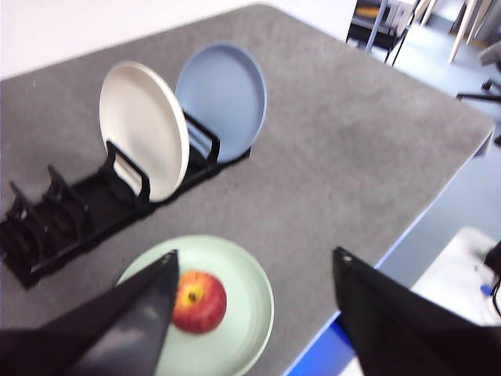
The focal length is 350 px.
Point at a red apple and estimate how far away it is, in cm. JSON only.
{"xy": [200, 298], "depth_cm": 41.3}
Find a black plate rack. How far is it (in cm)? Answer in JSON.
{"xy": [44, 233], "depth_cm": 48.8}
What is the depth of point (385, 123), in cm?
77.4
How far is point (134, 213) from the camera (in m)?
0.53
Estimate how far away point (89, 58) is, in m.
0.82
